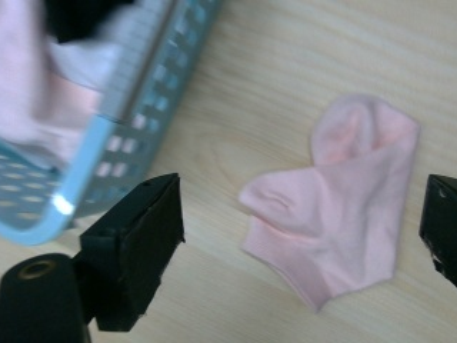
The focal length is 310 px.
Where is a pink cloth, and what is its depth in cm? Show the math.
Position in the image: (327, 206)
Edges: (277, 271), (418, 137)
Size in pixels = √((418 − 277)² + (271 − 137)²) = 195 px
Real size ≈ 12.6 cm
Depth = focal length × real size / size in pixels = 310 × 12.6 / 195 = 20.0 cm
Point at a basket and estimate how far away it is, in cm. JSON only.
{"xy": [29, 200], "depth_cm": 16.3}
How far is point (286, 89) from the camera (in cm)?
20.7
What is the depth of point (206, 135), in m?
0.212
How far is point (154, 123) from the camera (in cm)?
19.4
